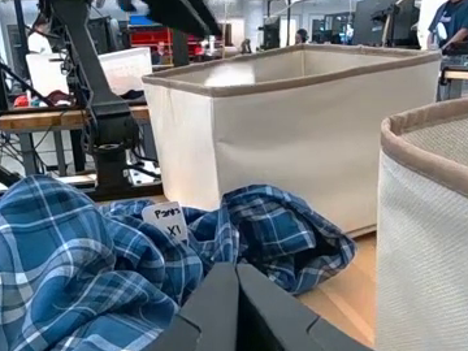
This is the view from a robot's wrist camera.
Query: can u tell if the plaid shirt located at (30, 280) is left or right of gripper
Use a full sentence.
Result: For alignment with the plaid shirt located at (30, 280), the direction of travel is left.
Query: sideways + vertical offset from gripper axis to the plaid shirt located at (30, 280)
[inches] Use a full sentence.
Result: The alignment correction needed for the plaid shirt located at (30, 280) in the end effector's frame is 3.7 inches to the left and 1.9 inches down.
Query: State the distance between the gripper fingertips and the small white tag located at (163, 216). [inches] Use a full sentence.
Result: The distance from the fingertips to the small white tag located at (163, 216) is 9.5 inches.
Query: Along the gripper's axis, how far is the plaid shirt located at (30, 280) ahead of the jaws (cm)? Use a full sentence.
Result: Along the gripper's pointing direction, the plaid shirt located at (30, 280) lies ahead of the fingertips by 9.0 centimeters.
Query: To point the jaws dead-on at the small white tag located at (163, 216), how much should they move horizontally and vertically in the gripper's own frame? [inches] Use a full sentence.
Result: To center the small white tag located at (163, 216) on the tool axis, the gripper moves 1.5 inches to the left and 2.5 inches down.
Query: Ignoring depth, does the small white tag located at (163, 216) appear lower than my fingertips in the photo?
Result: No.
